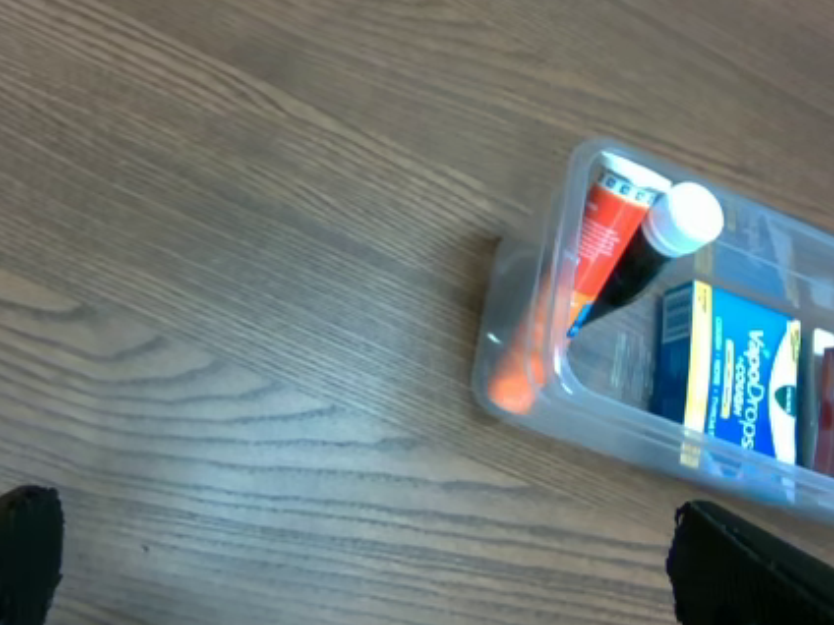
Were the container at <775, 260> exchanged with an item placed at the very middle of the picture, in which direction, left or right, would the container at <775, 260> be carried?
Left.
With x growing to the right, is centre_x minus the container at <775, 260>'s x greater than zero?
No.
